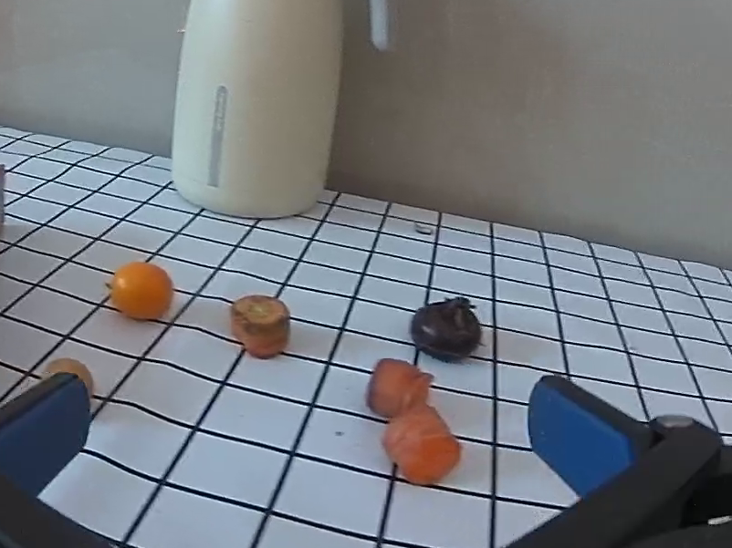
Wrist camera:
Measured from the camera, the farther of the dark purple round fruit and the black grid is the black grid.
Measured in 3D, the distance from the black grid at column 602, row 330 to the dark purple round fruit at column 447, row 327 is 14.4 centimeters.
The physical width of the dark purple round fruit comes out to 4.2 centimeters.
